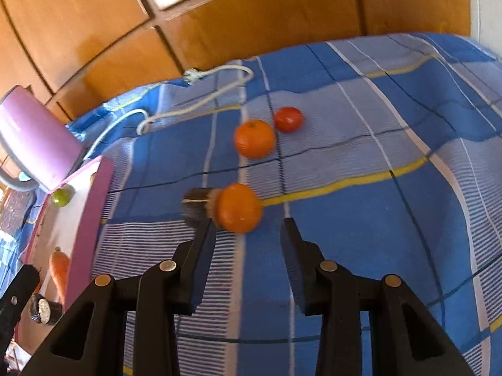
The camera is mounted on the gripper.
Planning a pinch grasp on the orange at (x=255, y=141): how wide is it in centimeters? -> The true width of the orange at (x=255, y=141) is 3.9 centimeters.
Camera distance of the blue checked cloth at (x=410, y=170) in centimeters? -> In this image, the depth of the blue checked cloth at (x=410, y=170) is roughly 14.7 centimeters.
